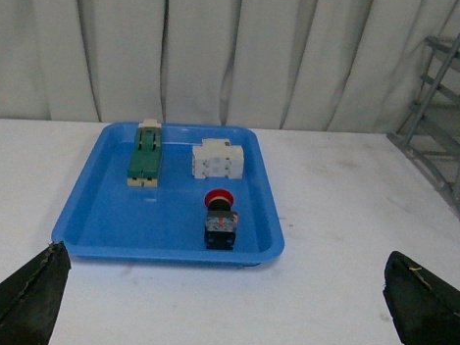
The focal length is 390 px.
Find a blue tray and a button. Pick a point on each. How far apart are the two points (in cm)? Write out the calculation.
Blue tray: pixel (108, 220), depth ≈ 51.4 cm
Button: pixel (220, 217), depth ≈ 47.6 cm
Difference across the image ≈ 14.3 cm
Depth difference = 51.4 - 47.6 = 3.8 cm
Distance = √(difference across the image² + depth difference²) = √(14.3² + 3.8²) = 14.8 cm
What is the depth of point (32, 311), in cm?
8.1
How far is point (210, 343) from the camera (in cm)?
36.7
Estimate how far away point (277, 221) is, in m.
0.476
